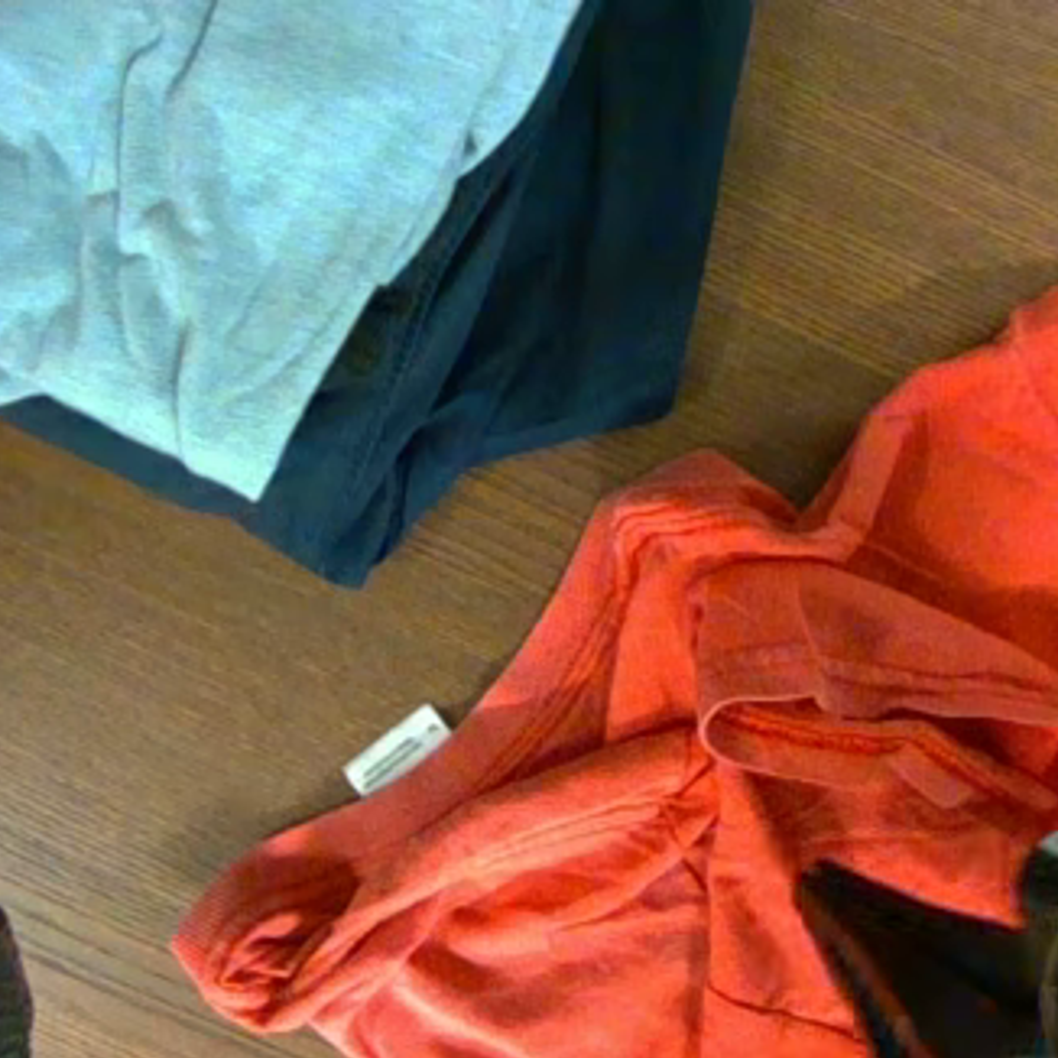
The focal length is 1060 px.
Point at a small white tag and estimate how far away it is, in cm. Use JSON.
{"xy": [397, 754], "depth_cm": 31.4}
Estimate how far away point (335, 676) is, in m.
0.316
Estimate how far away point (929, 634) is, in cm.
27.7
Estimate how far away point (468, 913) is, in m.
0.312
